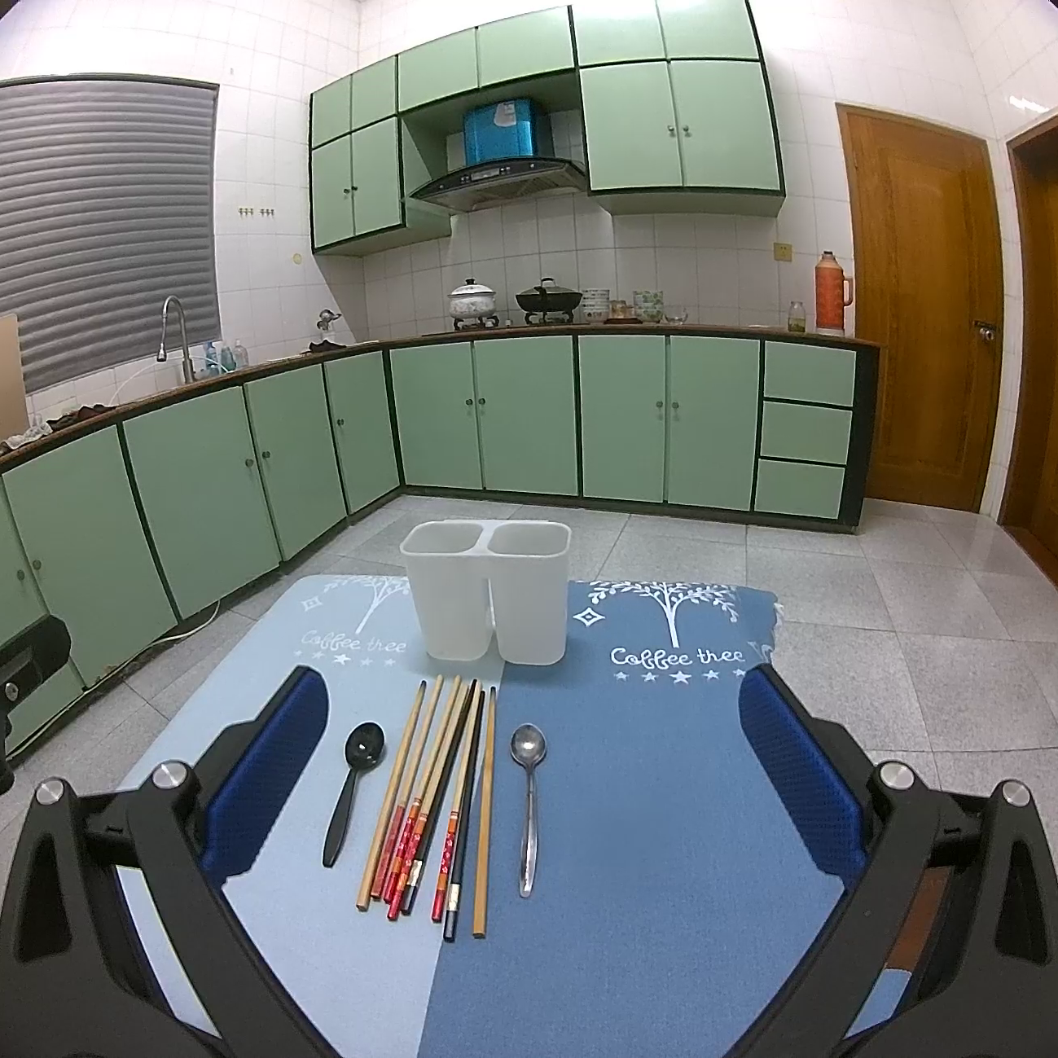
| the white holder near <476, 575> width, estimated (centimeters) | 14.3 |
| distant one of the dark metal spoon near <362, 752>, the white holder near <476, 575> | white holder |
